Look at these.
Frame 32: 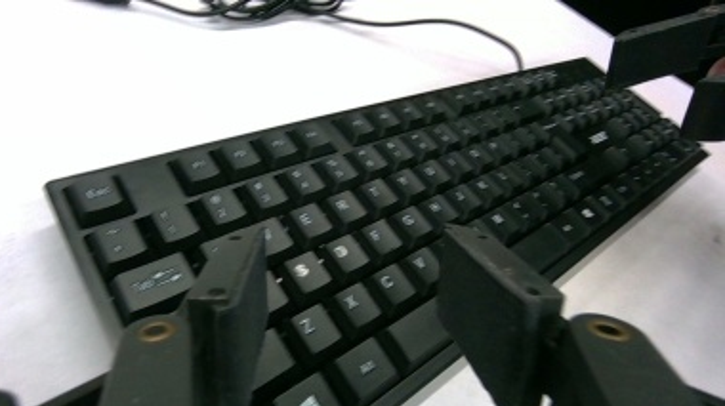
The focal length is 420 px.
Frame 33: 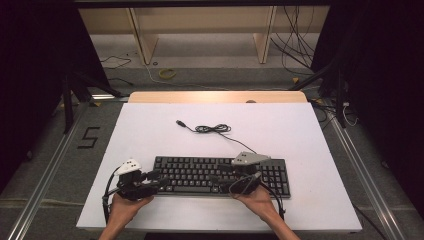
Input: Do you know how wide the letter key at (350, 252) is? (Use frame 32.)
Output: 1.6 cm
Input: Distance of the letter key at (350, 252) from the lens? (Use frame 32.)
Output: 16.1 cm
